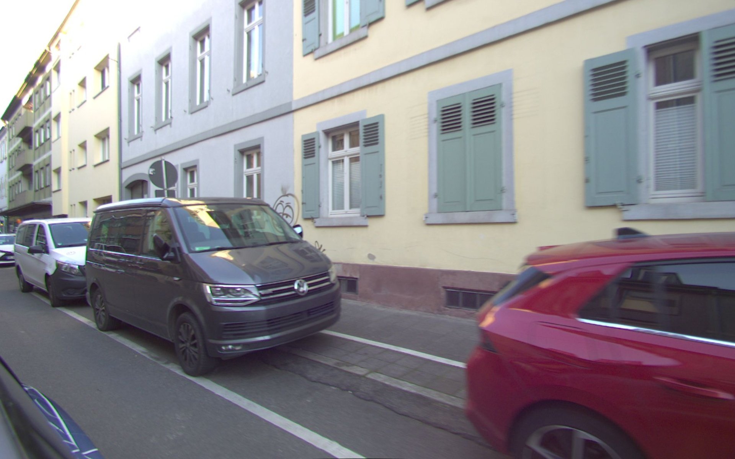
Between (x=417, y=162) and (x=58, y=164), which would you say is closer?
(x=417, y=162)

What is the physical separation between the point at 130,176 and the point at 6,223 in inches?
1347

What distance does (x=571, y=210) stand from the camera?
487 centimetres

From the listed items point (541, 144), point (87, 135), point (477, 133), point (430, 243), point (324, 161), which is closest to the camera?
point (541, 144)

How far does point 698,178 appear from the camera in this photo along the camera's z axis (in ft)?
14.1

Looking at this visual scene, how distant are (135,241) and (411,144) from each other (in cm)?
434

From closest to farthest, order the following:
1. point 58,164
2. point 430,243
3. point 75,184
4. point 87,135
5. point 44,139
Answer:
point 430,243, point 87,135, point 75,184, point 58,164, point 44,139

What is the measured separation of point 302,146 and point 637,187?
606 cm

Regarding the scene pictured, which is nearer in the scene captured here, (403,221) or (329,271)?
(329,271)

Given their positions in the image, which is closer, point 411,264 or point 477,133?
point 477,133

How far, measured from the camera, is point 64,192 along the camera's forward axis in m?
21.2

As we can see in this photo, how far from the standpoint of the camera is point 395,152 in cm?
670

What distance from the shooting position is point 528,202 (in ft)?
17.1

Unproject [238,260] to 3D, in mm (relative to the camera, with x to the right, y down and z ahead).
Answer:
(-1285, 325, 3979)

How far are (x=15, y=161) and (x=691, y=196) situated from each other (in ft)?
154

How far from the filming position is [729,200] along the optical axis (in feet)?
12.8

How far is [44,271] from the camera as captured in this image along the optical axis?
806cm

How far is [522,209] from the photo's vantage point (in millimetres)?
5257

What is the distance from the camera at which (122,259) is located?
509cm

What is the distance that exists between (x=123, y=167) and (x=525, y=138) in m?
15.8

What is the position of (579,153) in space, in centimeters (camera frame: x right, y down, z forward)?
(274, -92, 481)

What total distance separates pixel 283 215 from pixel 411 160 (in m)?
2.38

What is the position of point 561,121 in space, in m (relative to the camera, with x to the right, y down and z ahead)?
(2.60, -1.35, 4.97)
